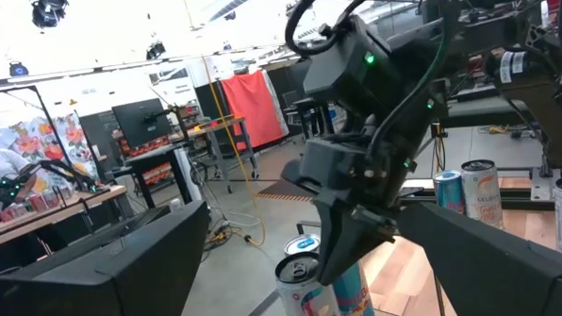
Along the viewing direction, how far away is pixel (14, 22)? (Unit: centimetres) 358.7 cm
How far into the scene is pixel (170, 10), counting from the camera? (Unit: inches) 187.8 in
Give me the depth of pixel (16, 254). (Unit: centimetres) 249.4 cm
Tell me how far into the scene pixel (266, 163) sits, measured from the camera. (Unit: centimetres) 514.9 cm
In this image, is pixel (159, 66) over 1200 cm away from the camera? no
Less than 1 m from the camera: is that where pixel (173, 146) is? no
